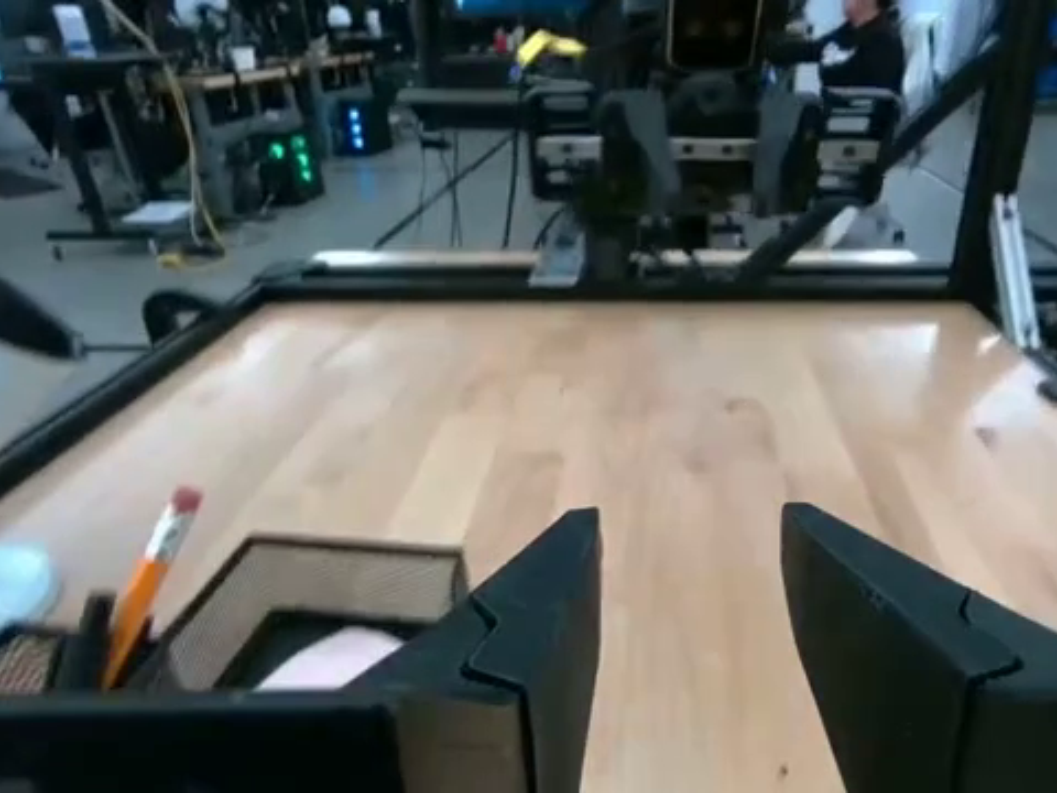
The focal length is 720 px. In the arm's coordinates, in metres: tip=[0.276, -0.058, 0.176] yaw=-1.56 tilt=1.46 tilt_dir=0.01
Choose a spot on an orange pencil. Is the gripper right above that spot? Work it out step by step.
Orange pencil: at (148, 571)
Where the gripper would land: below the image
Offset right in the image ≈ -0.137 m
Offset up in the image ≈ 0.060 m
Image right, in the arm's axes = (cos(yaw), sin(yaw)) = (cos(-1.56), sin(-1.56)) = (0.011, -1.000)
Image up, in the arm's axes = (-sin(yaw), cos(yaw)) = (1.000, 0.011)
Move = offset right * image right + offset up * image up = -0.137 * (0.011, -1.000) + 0.060 * (1.000, 0.011) = (0.058, 0.138) m
Target = tip + move = (0.276, -0.058) + (0.058, 0.138) = (0.334, 0.080) m
Distance to move = sqrt(0.058^2 + 0.138^2) = 0.150 m
Lined up (within 0.02 m)? 0.150 >= 0.02, so no
